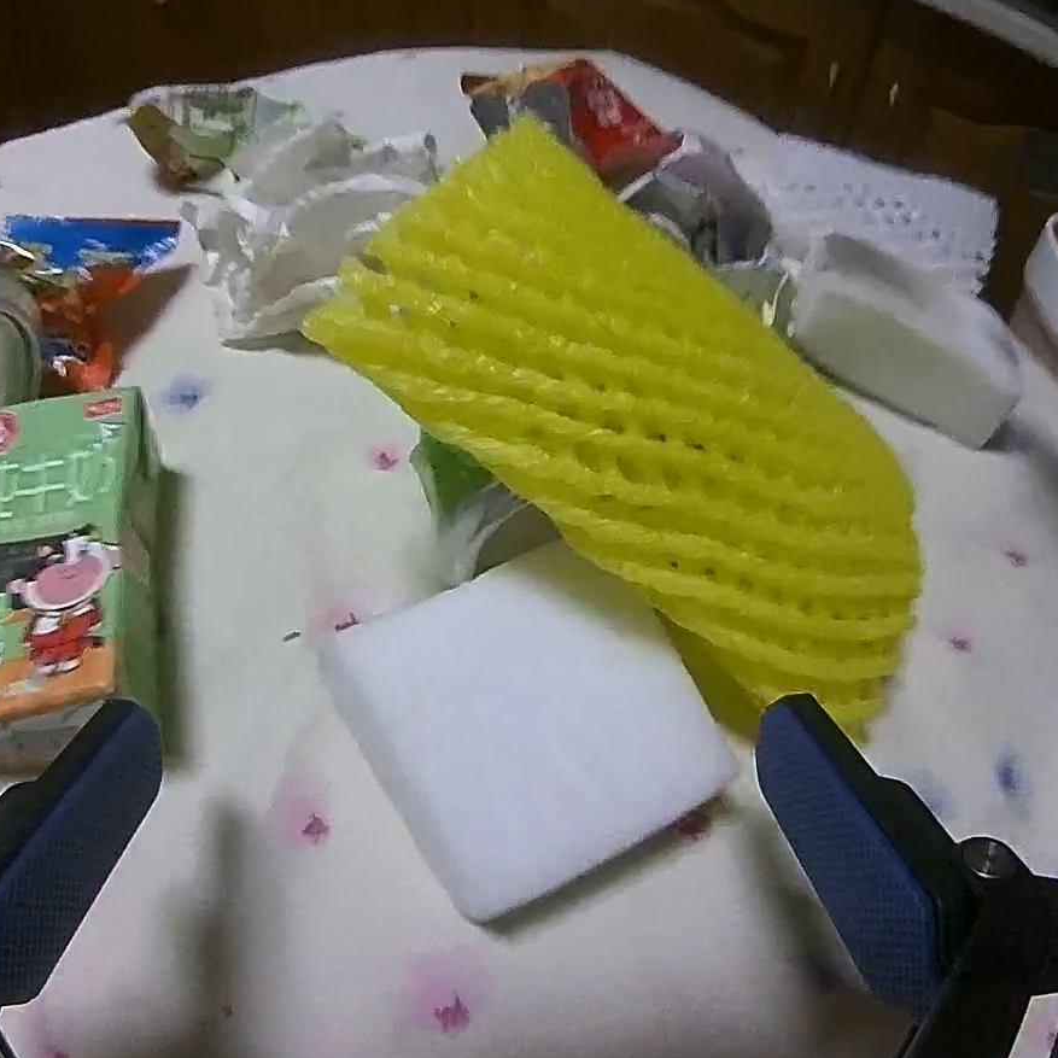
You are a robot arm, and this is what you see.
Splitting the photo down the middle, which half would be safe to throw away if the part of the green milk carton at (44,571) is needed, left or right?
right
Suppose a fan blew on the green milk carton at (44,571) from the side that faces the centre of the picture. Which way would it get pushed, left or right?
left
